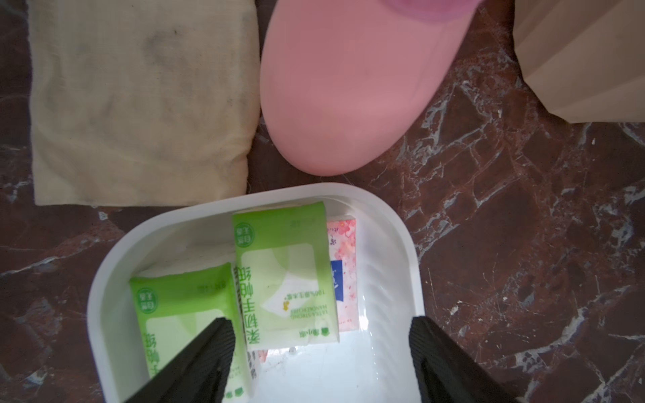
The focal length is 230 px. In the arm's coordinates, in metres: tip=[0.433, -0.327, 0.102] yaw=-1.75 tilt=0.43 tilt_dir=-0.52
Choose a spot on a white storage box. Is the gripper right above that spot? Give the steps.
White storage box: pixel (361, 368)
Spot straight below the gripper: (313, 298)
Error right in the image ≈ 0.049 m
Error up in the image ≈ -0.089 m
Image right, in the arm's axes = (cos(yaw), sin(yaw)) = (cos(-1.75), sin(-1.75)) = (-0.178, -0.984)
Image up, in the arm's axes = (-sin(yaw), cos(yaw)) = (0.984, -0.178)
Move = error right × image right + error up × image up = 0.049 × (-0.178, -0.984) + (-0.089) × (0.984, -0.178) = (-0.096, -0.032) m
New position = tip + move = (0.433, -0.327) + (-0.096, -0.032) = (0.337, -0.359) m
Length of the move = √((-0.096)² + (-0.032)²) = 0.101 m
Lined up (within 0.02 m)? 0.101 ≥ 0.02, so no
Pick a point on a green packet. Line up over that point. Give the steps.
Green packet: pixel (283, 273)
Spot straight below the gripper: (313, 298)
Error right in the image ≈ -0.016 m
Error up in the image ≈ 0.013 m
Image right, in the arm's axes = (cos(yaw), sin(yaw)) = (cos(-1.75), sin(-1.75)) = (-0.178, -0.984)
Image up, in the arm's axes = (-sin(yaw), cos(yaw)) = (0.984, -0.178)
Move = error right × image right + error up × image up = -0.016 × (-0.178, -0.984) + 0.013 × (0.984, -0.178) = (0.016, 0.013) m
New position = tip + move = (0.433, -0.327) + (0.016, 0.013) = (0.449, -0.314) m
Length of the move = √(0.016² + 0.013²) = 0.021 m
Lined up already (within 0.02 m)? 0.021 ≥ 0.02, so no
